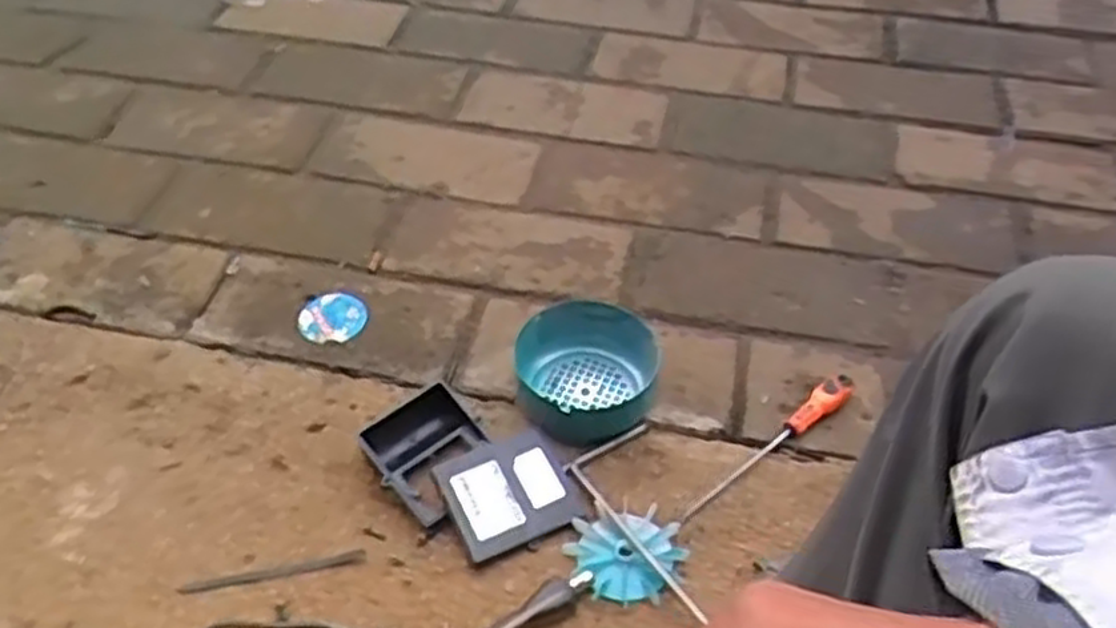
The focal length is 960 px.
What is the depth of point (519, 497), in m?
0.888
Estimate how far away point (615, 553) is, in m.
0.860
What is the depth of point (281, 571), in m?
0.857
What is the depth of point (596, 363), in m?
0.958
